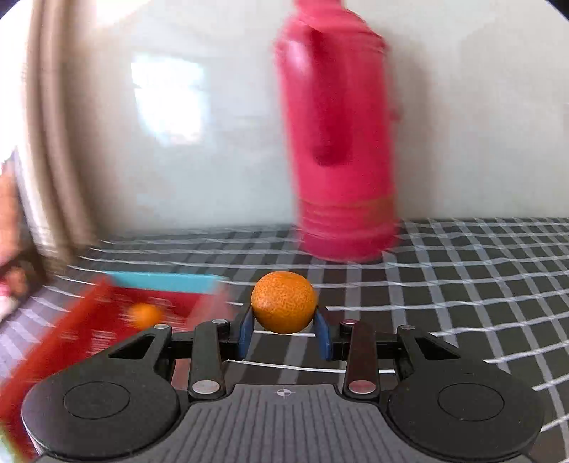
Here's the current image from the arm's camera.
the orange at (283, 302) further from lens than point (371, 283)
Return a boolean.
False
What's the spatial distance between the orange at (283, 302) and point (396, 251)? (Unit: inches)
Straight line: 10 in.
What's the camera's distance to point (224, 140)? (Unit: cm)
Roughly 44 cm from the viewpoint.
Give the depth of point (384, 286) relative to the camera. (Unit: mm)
Roughly 271 mm.
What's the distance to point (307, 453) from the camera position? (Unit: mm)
Estimated at 37 mm.
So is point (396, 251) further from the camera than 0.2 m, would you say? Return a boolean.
True
